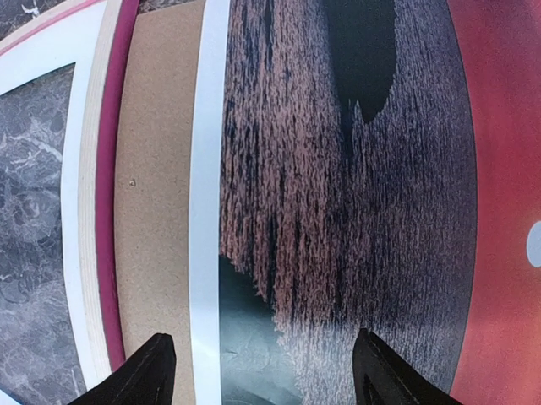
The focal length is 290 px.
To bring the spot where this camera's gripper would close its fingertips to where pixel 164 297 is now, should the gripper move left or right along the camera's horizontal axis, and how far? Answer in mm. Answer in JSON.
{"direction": "left", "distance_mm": 55}

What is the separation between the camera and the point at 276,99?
0.141 meters

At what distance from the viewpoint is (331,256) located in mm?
134

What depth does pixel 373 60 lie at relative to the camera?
0.437 ft

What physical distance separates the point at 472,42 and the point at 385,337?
0.581 feet

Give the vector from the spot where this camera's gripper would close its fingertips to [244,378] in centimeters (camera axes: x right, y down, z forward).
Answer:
(-1.0, 4.4, 4.5)

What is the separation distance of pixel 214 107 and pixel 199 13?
2.74 inches

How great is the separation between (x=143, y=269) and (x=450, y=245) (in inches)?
6.48

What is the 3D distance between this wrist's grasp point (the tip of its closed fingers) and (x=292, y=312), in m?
0.045

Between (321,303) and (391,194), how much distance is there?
0.207 feet

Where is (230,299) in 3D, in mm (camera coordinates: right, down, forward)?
(-17, 49, 141)

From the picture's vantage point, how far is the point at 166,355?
0.285 ft

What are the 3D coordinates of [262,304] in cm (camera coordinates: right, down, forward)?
(0.0, 5.0, 13.9)

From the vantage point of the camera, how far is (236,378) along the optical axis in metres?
0.140

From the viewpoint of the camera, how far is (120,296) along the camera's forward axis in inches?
6.03

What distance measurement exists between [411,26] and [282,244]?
143mm

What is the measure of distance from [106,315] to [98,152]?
0.096 metres

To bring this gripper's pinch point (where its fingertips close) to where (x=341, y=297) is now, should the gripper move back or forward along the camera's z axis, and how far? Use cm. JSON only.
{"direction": "forward", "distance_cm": 3.9}

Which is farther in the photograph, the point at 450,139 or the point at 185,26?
the point at 185,26

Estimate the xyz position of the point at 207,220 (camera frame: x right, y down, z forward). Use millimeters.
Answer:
(-28, 9, 145)

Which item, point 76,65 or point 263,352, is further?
point 76,65

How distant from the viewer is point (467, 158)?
124 mm

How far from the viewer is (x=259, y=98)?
0.467 ft

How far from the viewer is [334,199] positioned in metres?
0.135
